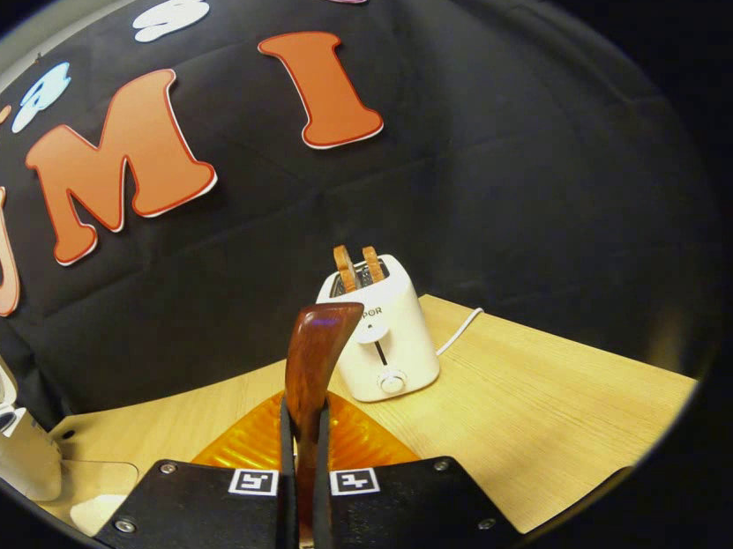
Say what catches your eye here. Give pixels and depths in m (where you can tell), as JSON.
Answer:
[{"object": "brown wooden spoon", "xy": [314, 348], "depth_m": 0.102}, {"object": "wooden table", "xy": [528, 404]}, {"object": "white toaster", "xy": [381, 343], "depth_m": 0.308}]

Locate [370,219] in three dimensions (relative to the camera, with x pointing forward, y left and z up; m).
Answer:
(0.495, -0.009, 0.109)

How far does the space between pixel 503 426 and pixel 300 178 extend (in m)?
0.477

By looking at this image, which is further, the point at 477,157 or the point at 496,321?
the point at 477,157

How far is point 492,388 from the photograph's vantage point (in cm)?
30.3

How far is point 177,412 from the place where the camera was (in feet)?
1.286

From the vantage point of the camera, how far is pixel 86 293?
316 millimetres

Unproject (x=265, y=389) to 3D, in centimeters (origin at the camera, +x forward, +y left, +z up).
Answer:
(43.7, 16.6, -23.1)

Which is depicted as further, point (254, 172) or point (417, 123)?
point (417, 123)

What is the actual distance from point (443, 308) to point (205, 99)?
0.605 metres

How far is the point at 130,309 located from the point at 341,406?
46.8 centimetres

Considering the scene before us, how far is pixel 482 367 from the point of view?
346mm

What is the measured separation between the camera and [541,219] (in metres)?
0.474

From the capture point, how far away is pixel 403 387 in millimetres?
329

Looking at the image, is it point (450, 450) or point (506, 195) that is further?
point (506, 195)

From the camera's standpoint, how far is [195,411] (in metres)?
0.391

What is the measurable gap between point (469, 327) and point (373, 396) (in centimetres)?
21.1

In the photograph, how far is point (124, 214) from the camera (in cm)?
31.9
